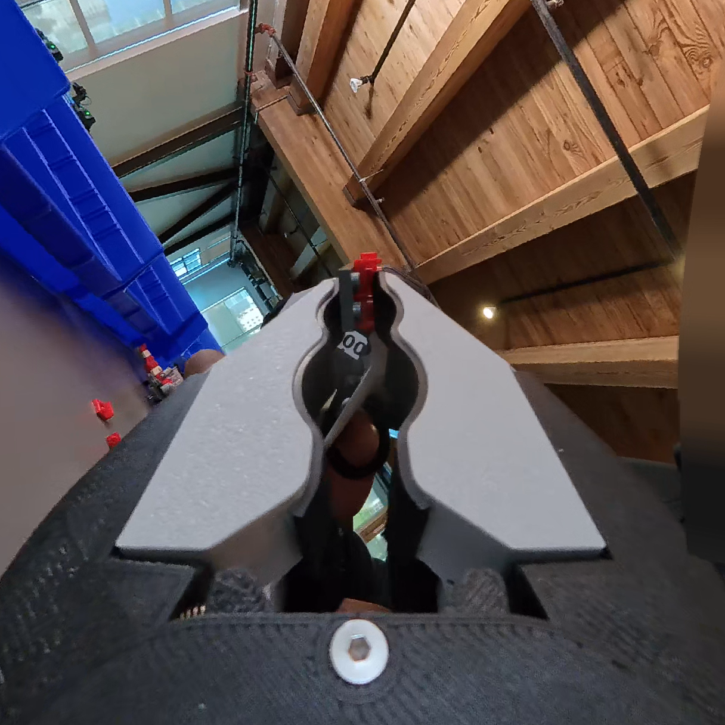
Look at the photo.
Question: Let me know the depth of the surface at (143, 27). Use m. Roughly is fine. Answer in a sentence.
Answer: It's roughly 3.8 meters from the lens.

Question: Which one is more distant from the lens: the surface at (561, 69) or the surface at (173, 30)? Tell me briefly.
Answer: Probably the surface at (173, 30).

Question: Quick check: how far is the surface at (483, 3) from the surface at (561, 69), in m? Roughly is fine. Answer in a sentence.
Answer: They're about 0.6 meters apart.

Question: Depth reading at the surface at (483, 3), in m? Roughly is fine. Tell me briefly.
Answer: 2.5 meters or so.

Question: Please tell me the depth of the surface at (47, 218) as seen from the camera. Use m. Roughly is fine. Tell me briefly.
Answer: Looks like 0.3 meters.

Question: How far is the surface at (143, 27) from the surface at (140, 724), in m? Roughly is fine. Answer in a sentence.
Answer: They're about 5.0 meters apart.

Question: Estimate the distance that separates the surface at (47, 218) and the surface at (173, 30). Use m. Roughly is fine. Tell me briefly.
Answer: About 4.8 meters.

